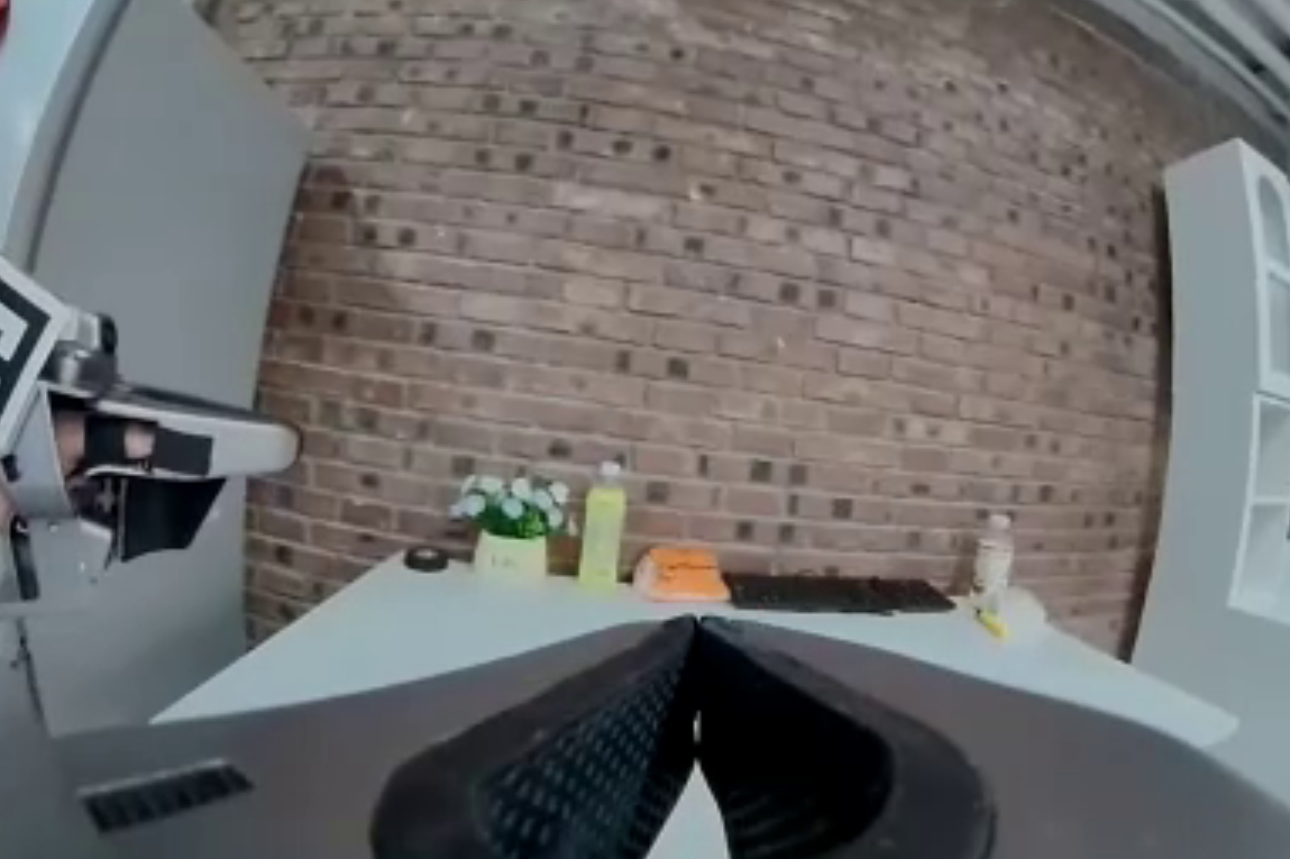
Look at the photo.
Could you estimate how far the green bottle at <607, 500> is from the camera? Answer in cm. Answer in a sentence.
The camera is separated from the green bottle at <607, 500> by 82.4 centimeters.
